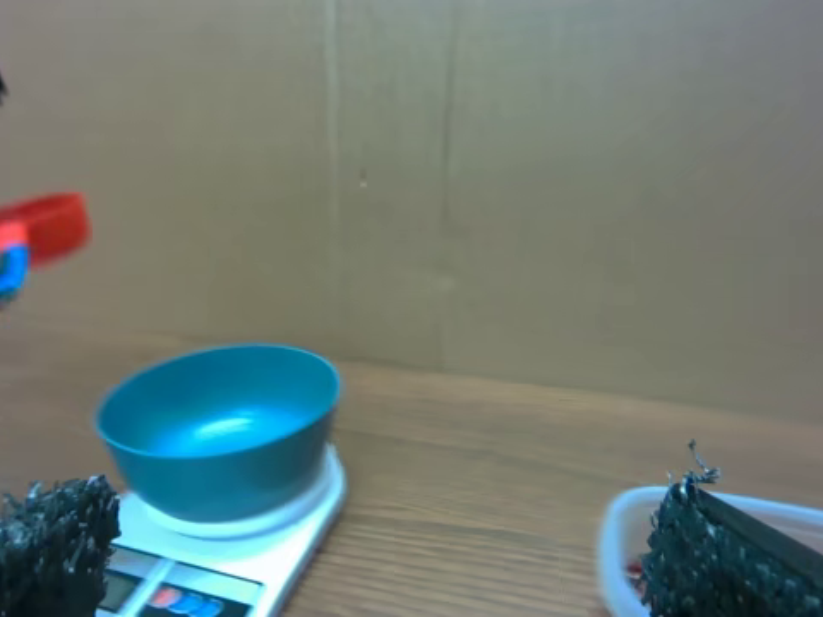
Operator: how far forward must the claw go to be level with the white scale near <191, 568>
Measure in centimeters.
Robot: 17.3 centimeters
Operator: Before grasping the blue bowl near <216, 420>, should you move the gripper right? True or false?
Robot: false
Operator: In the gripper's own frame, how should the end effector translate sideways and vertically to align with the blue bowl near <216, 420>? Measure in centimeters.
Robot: 14.6 centimeters left, 20.8 centimeters down
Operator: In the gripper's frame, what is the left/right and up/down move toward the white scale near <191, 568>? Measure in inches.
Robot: 4.9 inches left, 8.7 inches down
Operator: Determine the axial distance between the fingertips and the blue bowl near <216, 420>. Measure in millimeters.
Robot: 309 millimeters
